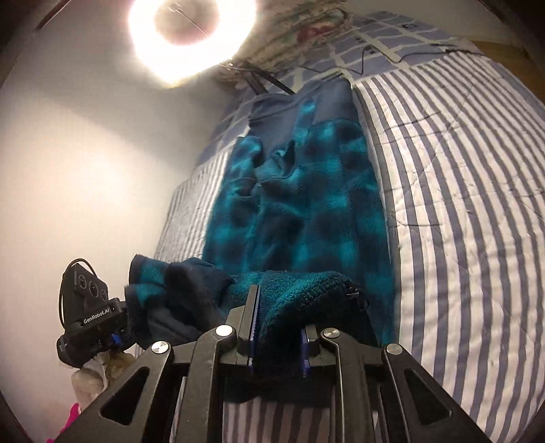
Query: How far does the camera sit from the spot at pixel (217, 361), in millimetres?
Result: 63
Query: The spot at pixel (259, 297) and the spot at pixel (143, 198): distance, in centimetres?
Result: 69.1
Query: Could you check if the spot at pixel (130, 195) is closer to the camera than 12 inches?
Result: no
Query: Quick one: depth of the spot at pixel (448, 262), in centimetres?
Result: 14.0
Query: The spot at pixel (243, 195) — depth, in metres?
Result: 0.324
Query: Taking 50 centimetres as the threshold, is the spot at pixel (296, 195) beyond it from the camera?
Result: no
